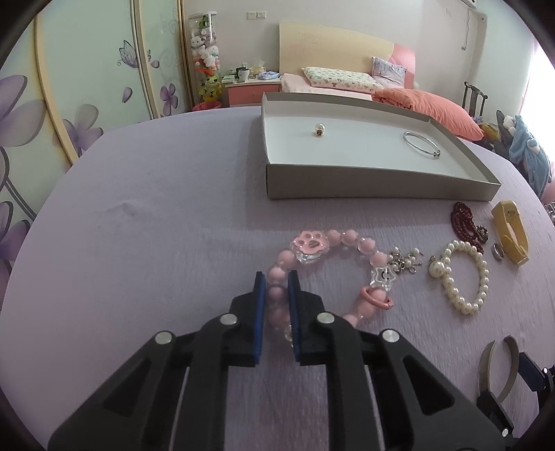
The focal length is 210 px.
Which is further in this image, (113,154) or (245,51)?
(245,51)

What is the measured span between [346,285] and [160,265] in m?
0.13

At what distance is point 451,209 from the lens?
174mm

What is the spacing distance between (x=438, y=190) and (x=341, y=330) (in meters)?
0.19

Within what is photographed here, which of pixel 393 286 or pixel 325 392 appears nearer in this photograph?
pixel 325 392

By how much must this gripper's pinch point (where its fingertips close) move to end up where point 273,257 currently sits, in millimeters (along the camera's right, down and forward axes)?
(-2, -15, 9)

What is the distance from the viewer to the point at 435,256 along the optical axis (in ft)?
0.46

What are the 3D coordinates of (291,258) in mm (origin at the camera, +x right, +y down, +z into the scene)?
(9, 19, 129)

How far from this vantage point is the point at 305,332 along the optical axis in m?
0.07

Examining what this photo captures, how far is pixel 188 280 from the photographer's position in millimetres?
127

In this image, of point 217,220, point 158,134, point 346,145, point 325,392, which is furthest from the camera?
point 158,134

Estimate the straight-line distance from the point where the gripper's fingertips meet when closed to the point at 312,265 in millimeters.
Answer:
26

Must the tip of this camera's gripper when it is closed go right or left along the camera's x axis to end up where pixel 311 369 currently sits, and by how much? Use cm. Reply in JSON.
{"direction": "right", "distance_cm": 1.9}

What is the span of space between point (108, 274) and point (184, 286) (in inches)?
2.81

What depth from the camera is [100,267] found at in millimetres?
127

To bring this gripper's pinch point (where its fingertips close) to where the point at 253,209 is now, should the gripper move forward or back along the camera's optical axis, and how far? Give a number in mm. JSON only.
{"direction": "forward", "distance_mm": 36}

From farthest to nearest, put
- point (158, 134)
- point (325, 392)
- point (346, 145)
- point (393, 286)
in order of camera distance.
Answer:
1. point (158, 134)
2. point (346, 145)
3. point (393, 286)
4. point (325, 392)

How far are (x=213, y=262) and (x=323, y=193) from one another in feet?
0.33

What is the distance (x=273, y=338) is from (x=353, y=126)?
0.29 meters

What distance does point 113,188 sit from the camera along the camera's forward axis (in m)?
0.19

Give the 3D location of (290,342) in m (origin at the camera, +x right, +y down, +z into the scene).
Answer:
(0.008, 0.064, 0.104)

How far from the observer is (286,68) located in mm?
1587

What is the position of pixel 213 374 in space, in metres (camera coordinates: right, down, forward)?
(-0.019, 0.043, 0.049)

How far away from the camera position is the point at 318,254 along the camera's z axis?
0.13 meters

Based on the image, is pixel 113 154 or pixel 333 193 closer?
pixel 333 193

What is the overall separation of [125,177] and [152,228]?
0.352 feet

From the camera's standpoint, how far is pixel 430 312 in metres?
0.11
